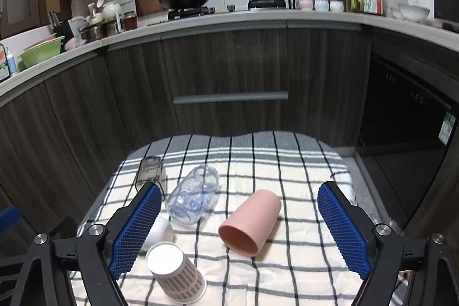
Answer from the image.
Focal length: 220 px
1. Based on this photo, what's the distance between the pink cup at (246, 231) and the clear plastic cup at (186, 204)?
It comes to 12.7 cm.
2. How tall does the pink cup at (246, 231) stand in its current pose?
It stands 7.2 cm high.
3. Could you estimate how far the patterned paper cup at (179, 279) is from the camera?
22.0 cm, roughly.
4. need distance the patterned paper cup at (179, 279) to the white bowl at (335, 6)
135.9 cm or so.
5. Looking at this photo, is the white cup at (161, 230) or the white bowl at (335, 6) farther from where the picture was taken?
That's the white bowl.
